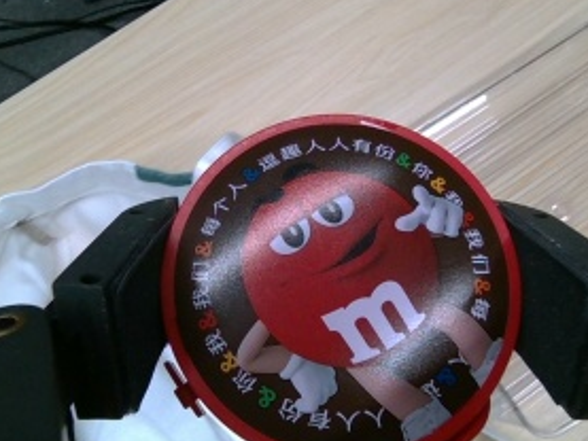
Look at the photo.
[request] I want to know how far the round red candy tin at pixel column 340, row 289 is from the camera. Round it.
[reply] 7 cm
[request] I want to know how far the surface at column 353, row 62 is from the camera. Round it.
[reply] 36 cm
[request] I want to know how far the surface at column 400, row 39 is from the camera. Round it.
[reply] 37 cm
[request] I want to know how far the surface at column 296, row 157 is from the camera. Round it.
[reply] 8 cm
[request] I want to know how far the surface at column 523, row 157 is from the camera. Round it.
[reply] 32 cm
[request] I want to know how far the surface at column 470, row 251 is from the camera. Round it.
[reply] 7 cm
